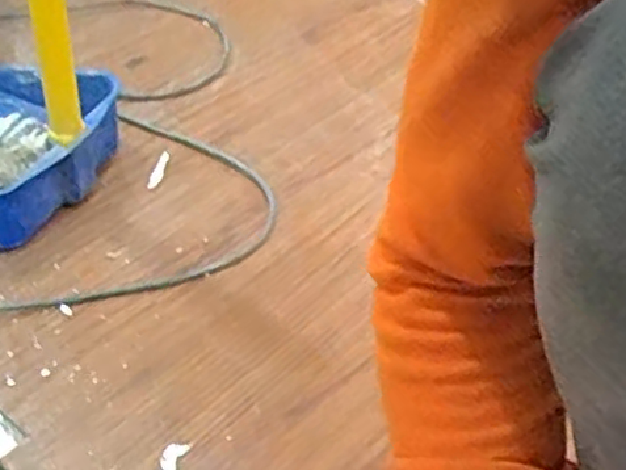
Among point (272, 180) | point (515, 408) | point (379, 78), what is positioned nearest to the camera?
point (515, 408)

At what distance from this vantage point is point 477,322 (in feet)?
1.18

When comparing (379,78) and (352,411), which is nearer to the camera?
(352,411)

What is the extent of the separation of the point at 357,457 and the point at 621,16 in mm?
473

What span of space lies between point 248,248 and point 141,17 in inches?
18.44

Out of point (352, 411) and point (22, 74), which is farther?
point (22, 74)

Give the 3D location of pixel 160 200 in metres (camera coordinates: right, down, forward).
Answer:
(-0.160, -0.036, 0.850)

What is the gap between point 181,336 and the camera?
709 mm

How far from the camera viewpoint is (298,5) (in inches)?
46.10

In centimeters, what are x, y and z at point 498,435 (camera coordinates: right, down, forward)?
(7.9, 8.7, 35.6)

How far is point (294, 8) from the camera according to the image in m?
1.17

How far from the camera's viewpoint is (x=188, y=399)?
66.0 centimetres

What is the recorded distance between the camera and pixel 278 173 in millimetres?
888

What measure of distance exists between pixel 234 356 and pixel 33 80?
44.2cm

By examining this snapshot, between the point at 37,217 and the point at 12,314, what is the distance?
107mm

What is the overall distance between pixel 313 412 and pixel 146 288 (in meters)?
0.20

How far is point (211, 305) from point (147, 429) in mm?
143

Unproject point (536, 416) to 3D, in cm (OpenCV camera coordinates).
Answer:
(9.7, 8.1, 36.5)

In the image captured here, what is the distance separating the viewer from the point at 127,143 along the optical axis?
2.977ft

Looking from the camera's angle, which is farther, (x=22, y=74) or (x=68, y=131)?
(x=22, y=74)

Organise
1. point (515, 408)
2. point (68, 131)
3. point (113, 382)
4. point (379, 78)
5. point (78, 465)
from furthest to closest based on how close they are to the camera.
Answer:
point (379, 78), point (68, 131), point (113, 382), point (78, 465), point (515, 408)

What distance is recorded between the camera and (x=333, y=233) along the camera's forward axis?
2.685 feet

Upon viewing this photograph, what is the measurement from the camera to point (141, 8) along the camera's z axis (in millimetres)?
1128
